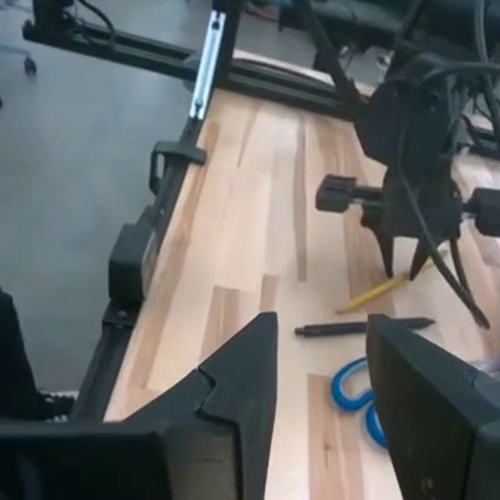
Relative to my fingertips, how far to the side is the black pen seen at (329,328) in centimetres?
Right by 3.2 cm.
The gripper should point straight at the blue-handled scissors seen at (354,403). How far must it move in each in-plane direction in centimetres?
Right by 4.6 cm, down by 17.5 cm.
How far away does the black pen seen at (329,328) sit from the point where this was shot in centimetres?
About 39.8 cm.
How far forward is the blue-handled scissors seen at (354,403), measured from the fingertips along where the gripper points in centimetres?
About 18.8 cm.
